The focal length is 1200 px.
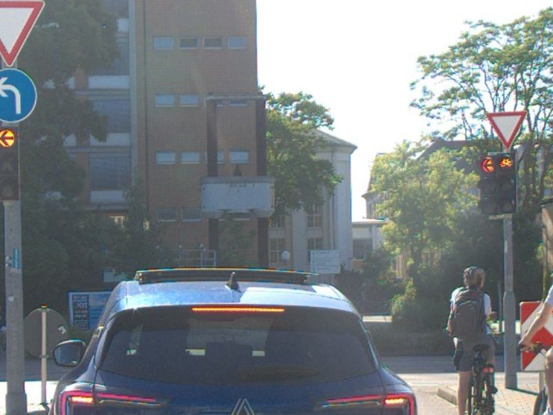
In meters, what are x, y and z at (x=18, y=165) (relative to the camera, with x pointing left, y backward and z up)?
(11.52, -53.37, 1.76)

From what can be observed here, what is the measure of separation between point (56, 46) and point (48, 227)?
11.9 meters

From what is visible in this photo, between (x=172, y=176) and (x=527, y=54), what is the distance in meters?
25.2

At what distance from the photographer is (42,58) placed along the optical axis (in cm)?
5436

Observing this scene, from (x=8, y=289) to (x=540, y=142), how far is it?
33437mm

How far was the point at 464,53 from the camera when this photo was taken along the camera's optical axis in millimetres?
70100

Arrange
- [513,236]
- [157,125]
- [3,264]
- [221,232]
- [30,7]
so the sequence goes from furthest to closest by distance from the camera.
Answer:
[157,125] > [221,232] > [3,264] > [513,236] > [30,7]

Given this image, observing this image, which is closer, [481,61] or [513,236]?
[513,236]

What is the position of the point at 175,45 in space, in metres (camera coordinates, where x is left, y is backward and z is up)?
(6.73, -80.26, 10.25)

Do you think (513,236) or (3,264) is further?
(3,264)

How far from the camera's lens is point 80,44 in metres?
55.5

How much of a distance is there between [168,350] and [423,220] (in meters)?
73.0

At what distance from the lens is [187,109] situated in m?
80.0

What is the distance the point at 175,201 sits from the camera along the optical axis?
261 ft

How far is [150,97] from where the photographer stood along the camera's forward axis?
3143 inches

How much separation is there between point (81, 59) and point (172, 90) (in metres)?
16.4

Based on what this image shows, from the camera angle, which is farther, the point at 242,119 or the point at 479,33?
the point at 242,119

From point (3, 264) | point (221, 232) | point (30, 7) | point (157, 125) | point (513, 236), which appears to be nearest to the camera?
point (30, 7)

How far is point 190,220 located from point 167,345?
74712 mm

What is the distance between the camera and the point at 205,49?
80372 millimetres

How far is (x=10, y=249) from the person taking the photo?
181 feet

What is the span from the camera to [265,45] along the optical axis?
80516 mm

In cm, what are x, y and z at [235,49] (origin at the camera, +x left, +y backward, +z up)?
(276, -8054, 996)
